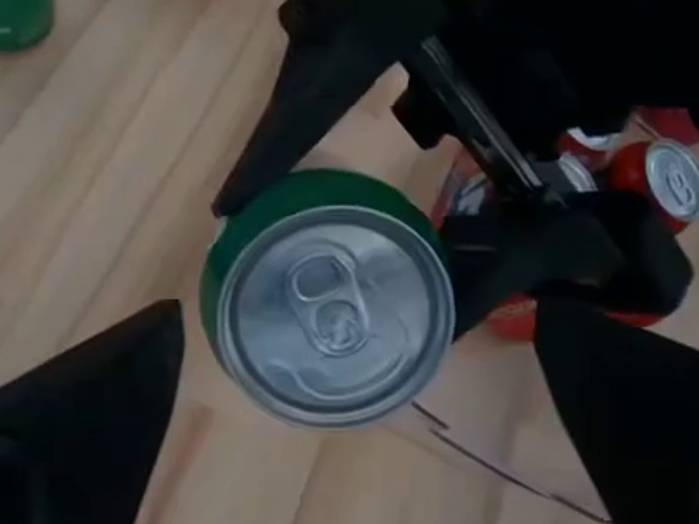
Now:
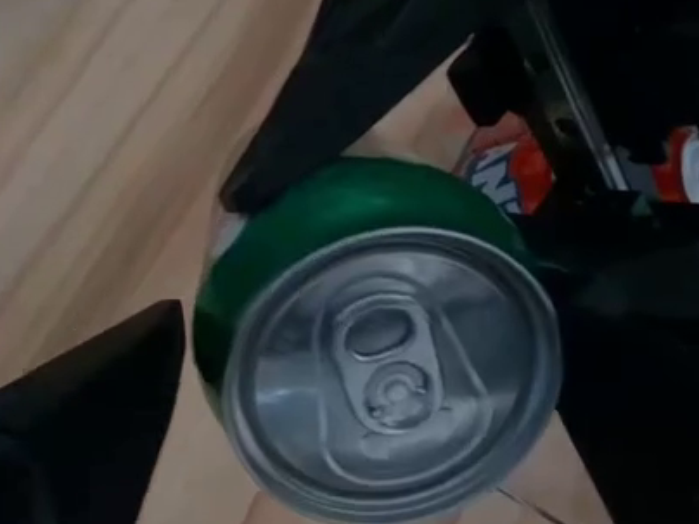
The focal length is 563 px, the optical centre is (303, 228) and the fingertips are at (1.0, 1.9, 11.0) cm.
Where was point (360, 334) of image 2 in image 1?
[306, 282]
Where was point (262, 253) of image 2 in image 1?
[237, 235]
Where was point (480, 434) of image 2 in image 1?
[404, 356]
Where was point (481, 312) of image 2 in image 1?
[390, 263]
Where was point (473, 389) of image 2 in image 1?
[393, 321]
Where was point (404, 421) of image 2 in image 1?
[345, 345]
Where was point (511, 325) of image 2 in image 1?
[413, 272]
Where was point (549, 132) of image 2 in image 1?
[473, 146]
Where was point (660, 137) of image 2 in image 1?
[551, 139]
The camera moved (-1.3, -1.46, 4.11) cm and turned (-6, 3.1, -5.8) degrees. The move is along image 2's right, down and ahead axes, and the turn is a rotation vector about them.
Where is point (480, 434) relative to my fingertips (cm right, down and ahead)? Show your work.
In image 1: (404, 356)
Lens distortion: small
Corrected for the turn = (404, 356) rotated by (6, -3.1, 5.8) degrees = (361, 302)
Parallax in y = 302 - 434 = -132 px
Pixels from centre = 302 - 228 = 74 px
Depth = (focal length * move down - pixels from centre * move ahead) / parallax = (563 * (-1.46) - 74 * 4.11) / (-132) = (-821.98 - 304.14) / (-132) = -1126.12 / (-132) = 8.5 cm
Right of the camera = (x - centre x) * depth / focal length = (480 - 303) * 8.5 / 563 = 2.7 cm
Down from the camera = (y - centre y) * depth / focal length = (434 - 228) * 8.5 / 563 = 3.1 cm
From the fingertips = (right, down, depth) - fingertips = (2.7, 3.1, 8.5) - (1.0, 1.9, 11.0) = (1.7, 1.2, -2.5) cm
Between the fingers? maybe
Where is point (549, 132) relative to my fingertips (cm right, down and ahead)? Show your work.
In image 1: (473, 146)
Lens distortion: small
Corrected for the turn = (473, 146) rotated by (6, -3.1, 5.8) degrees = (454, 103)
Parallax in x = 454 - 549 = -95 px
Pixels from centre = 454 - 303 = 151 px
Depth = (focal length * move right - pixels from centre * move ahead) / parallax = (563 * (-1.3) - 151 * 4.11) / (-95) = (-731.9 - 620.61) / (-95) = -1352.51 / (-95) = 14.2 cm
Right of the camera = (x - centre x) * depth / focal length = (549 - 303) * 14.2 / 563 = 6.2 cm
Down from the camera = (y - centre y) * depth / focal length = (132 - 228) * 14.2 / 563 = -2.4 cm
From the fingertips = (right, down, depth) - fingertips = (6.2, -2.4, 14.2) - (1.0, 1.9, 11.0) = (5.2, -4.3, 3.2) cm
Between the fingers? no
